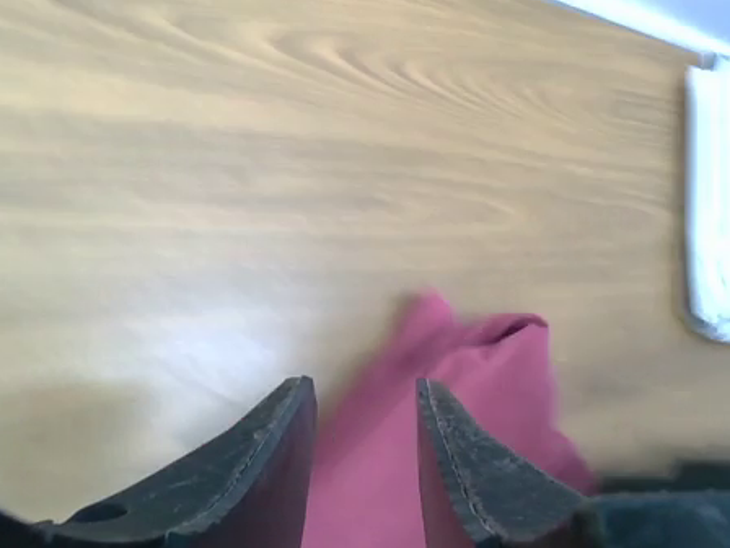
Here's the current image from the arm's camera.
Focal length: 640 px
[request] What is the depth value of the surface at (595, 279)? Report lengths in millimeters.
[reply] About 389 millimeters.
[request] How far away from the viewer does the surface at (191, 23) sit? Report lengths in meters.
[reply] Looks like 0.274 meters.
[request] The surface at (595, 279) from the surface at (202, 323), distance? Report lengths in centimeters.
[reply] Around 24.5 centimeters.
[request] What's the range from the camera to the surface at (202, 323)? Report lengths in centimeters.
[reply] It's roughly 25.9 centimeters from the lens.
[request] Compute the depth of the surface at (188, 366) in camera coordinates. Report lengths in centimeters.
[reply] Roughly 25.3 centimeters.
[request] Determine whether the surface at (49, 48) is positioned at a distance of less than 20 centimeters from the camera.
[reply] nope
